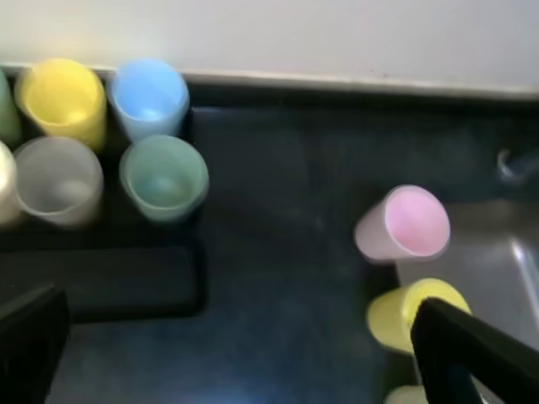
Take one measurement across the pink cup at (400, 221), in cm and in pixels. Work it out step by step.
Actual span ≈ 7.6 cm
Opposite edges: (398, 187), (404, 258)
Span in pixels = √((404 − 398)² + (258 − 187)²) = 71 px
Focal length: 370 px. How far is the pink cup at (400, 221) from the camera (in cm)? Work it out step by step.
Distance = focal length × actual span / span in pixels = 370 × 7.6 / 71 = 39.6 cm
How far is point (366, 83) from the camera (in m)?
0.454
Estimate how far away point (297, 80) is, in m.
0.434
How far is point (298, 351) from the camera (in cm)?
39.3
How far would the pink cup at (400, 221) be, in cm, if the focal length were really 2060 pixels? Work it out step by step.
Distance = focal length × actual span / span in pixels = 2060 × 7.6 / 71 = 220.5 cm
